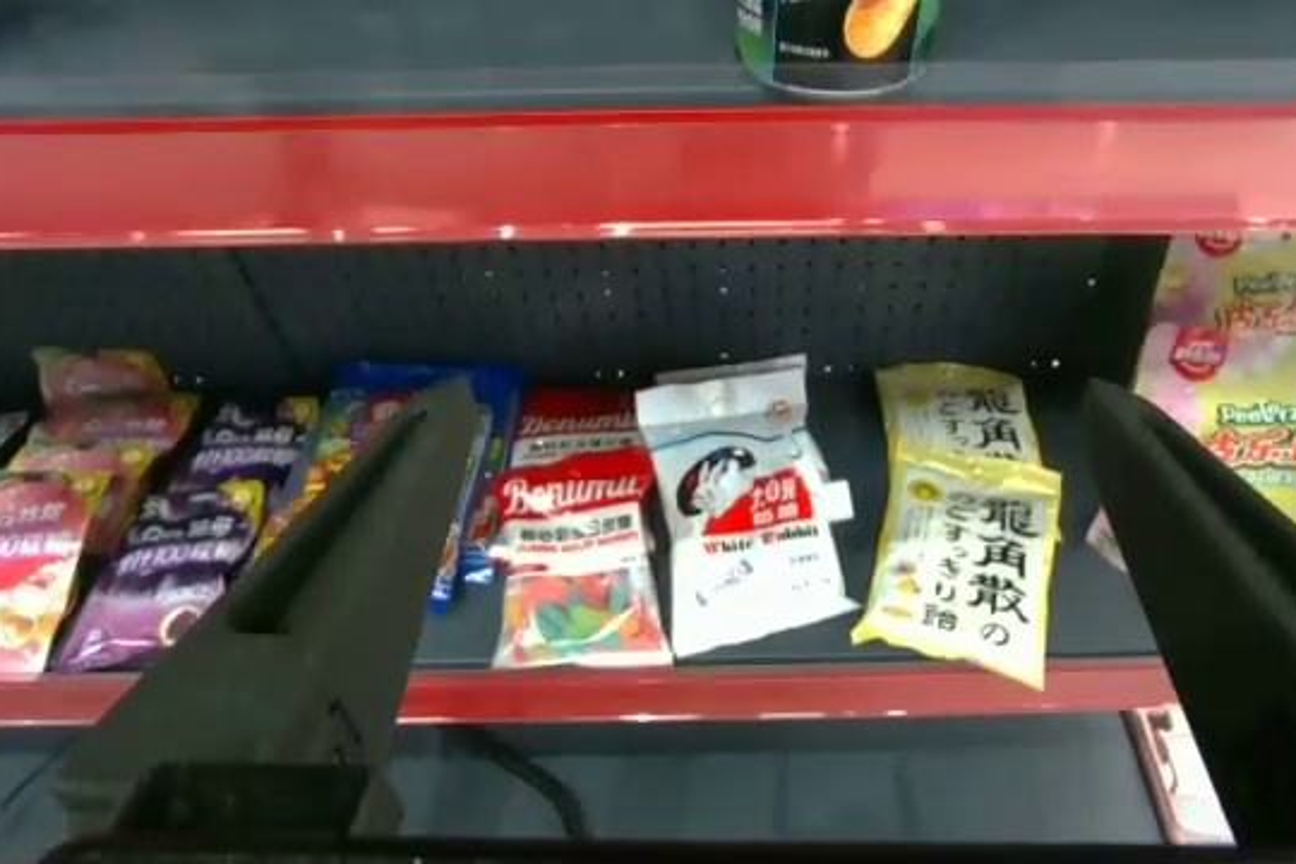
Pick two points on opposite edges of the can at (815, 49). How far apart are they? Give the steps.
True size ≈ 6.0 cm
Edge pixels: (738, 49), (927, 49)
Apparent size = 927 − 738 = 189 px
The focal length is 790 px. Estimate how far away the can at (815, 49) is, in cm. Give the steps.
Distance = focal length × true size ÷ apparent size = 790 × 6.0 ÷ 189 = 25.1 cm
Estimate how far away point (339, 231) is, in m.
0.257
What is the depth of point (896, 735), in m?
0.914
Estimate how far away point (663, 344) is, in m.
0.718
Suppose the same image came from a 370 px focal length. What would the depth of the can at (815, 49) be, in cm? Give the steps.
Distance = focal length × true size ÷ apparent size = 370 × 6.0 ÷ 189 = 11.7 cm
